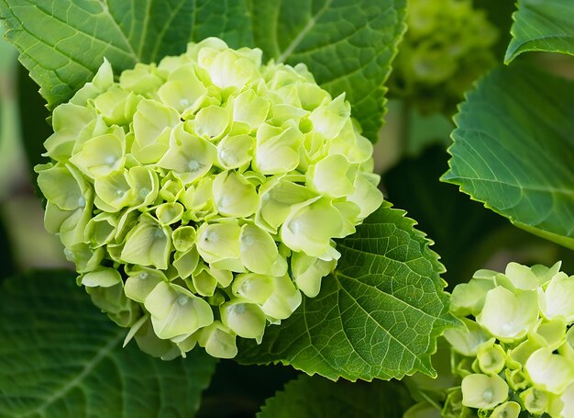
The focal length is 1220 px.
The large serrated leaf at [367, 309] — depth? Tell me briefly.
The large serrated leaf at [367, 309] sits about 0.531 m away.
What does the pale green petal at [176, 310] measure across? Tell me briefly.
Around 0.029 m across.
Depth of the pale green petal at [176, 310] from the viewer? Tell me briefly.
The depth is 0.502 m.
